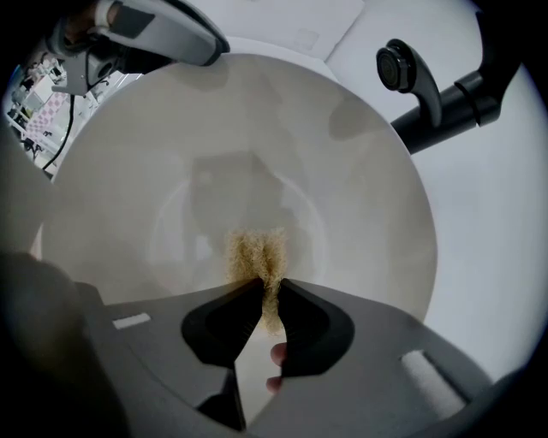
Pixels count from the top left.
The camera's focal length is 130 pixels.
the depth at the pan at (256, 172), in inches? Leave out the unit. 4
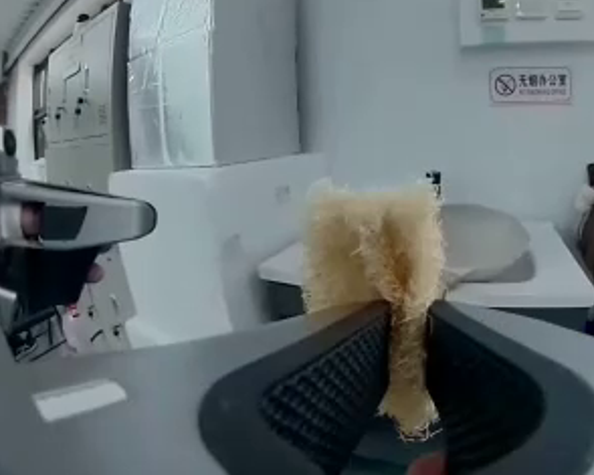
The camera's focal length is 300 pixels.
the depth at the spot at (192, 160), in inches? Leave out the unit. 32
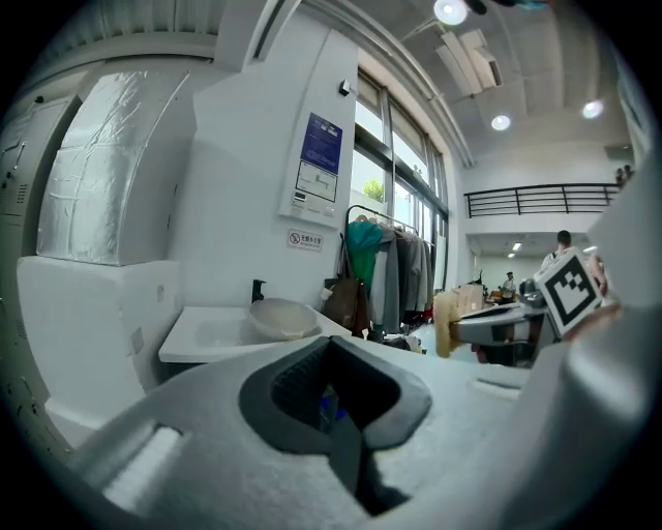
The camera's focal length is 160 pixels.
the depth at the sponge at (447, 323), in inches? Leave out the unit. 7
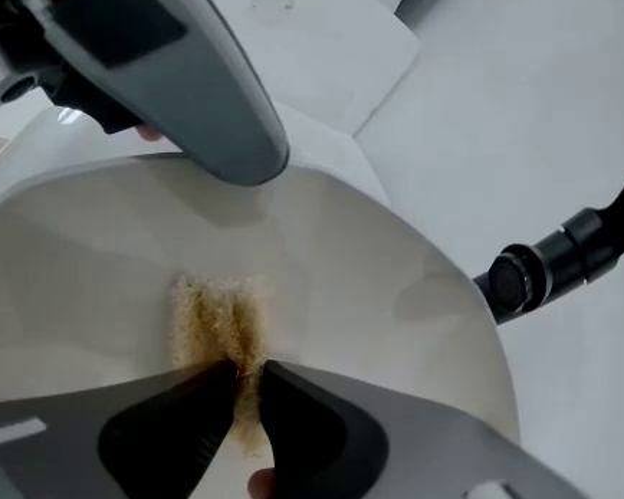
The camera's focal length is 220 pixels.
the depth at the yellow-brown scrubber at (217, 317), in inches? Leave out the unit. 4
